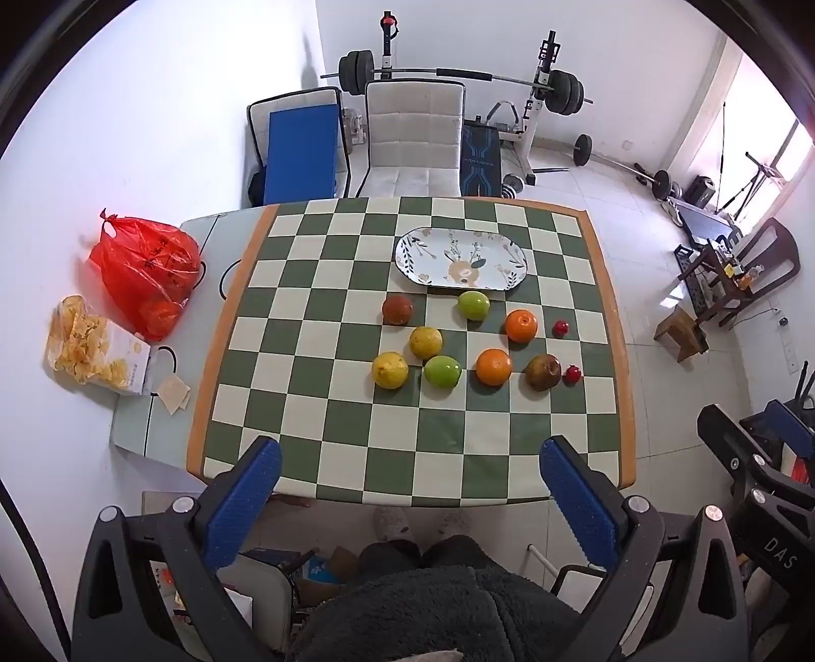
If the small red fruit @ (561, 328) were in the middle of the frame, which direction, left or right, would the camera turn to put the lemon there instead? left
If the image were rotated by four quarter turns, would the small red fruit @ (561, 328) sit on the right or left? right
